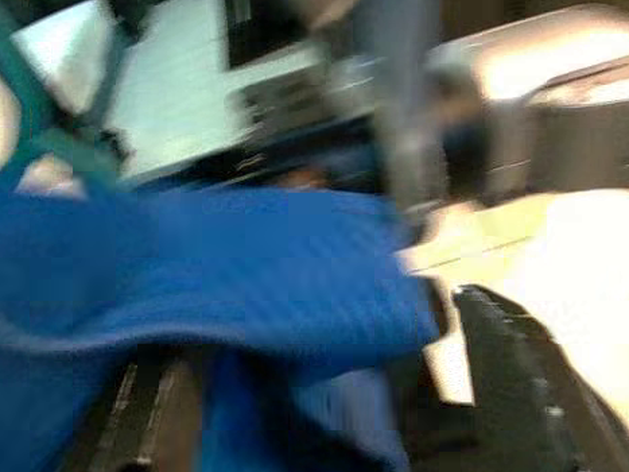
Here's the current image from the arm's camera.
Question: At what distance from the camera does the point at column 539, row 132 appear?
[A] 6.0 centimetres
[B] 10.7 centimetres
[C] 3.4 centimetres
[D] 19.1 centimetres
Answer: [D]

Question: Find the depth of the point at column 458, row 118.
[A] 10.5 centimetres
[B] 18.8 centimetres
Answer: [B]

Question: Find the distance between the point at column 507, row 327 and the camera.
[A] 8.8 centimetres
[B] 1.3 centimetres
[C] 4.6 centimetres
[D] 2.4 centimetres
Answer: [A]

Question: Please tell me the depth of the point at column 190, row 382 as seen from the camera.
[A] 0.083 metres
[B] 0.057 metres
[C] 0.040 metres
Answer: [A]

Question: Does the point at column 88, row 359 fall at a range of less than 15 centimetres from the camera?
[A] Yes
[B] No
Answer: [A]

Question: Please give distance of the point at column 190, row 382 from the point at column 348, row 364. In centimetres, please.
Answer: 2.8 centimetres

